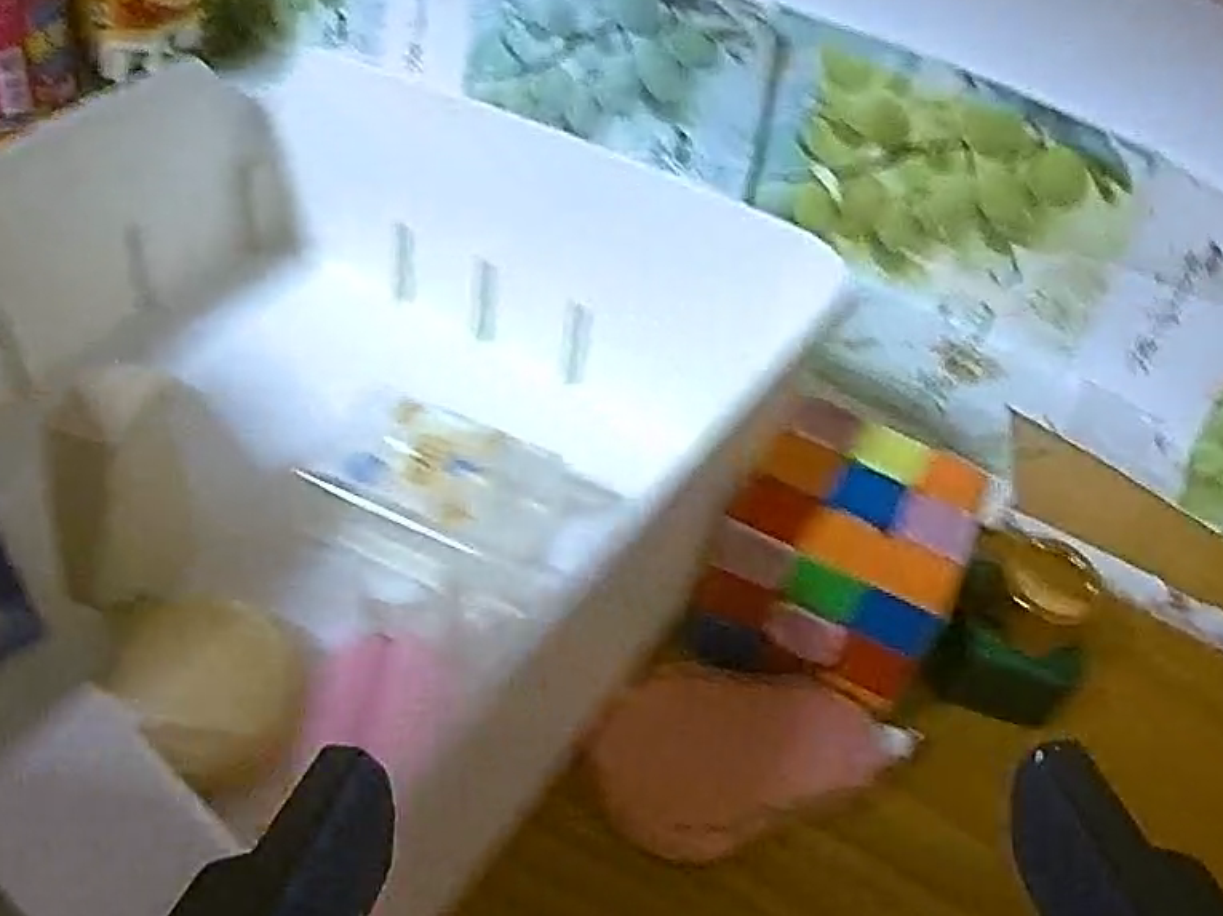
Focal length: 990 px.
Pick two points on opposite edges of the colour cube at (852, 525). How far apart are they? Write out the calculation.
Physical size ~ 6.7 cm
Edge pixels: (796, 667), (891, 429)
Size in the image = sqrt((891 - 796)**2 + (667 - 429)**2) = 256 px
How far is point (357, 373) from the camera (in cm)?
31.8
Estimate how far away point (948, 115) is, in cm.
34.6
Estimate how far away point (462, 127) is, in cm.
28.9
